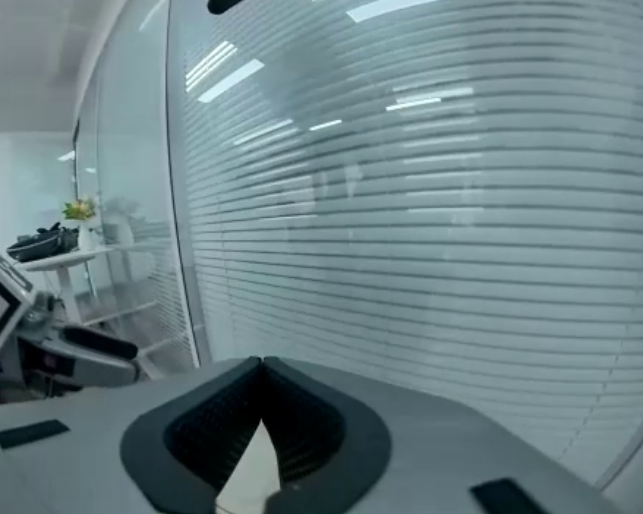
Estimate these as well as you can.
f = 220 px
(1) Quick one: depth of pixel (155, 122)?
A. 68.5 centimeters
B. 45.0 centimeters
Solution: B
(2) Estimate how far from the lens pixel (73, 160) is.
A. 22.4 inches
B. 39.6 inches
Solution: B
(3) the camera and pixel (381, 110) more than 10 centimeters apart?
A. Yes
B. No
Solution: A
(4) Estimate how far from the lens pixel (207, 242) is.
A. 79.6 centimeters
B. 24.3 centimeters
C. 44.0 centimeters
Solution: C
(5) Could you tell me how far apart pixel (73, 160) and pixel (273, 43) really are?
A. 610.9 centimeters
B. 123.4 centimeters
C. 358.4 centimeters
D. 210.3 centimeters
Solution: D
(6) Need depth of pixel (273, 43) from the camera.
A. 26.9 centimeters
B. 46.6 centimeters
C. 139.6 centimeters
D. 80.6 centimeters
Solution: A
